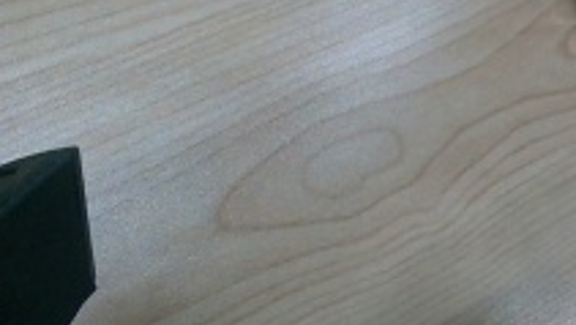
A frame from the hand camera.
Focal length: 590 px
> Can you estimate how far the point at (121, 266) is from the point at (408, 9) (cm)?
Approximately 9.1 cm.
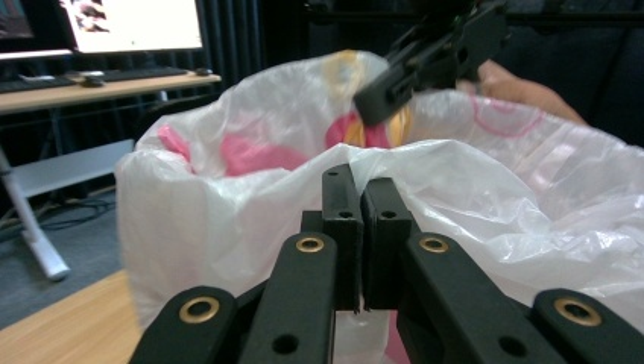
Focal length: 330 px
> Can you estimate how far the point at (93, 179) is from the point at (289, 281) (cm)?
Approximately 233.9 cm.
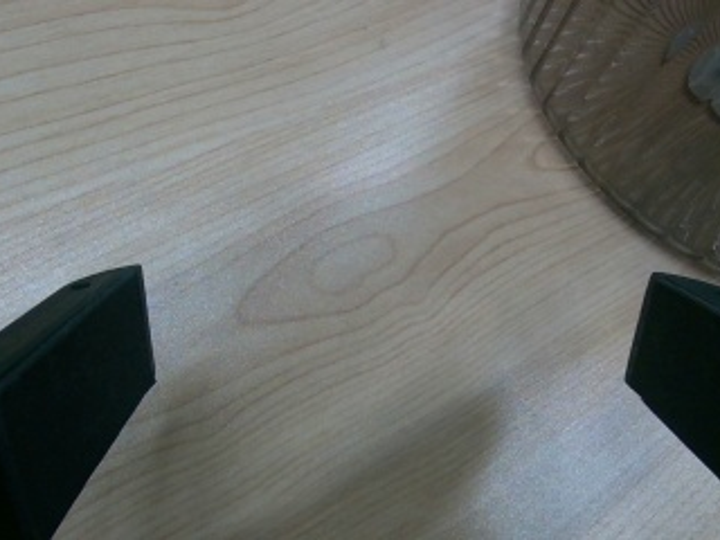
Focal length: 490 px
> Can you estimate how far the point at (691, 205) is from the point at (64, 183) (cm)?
Approximately 16.3 cm.
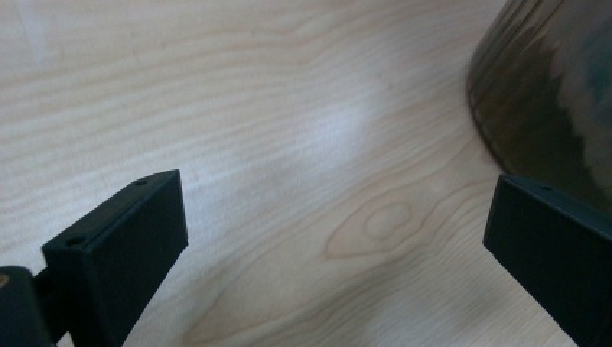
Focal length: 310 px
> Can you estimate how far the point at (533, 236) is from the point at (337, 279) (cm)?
Approximately 6.6 cm.
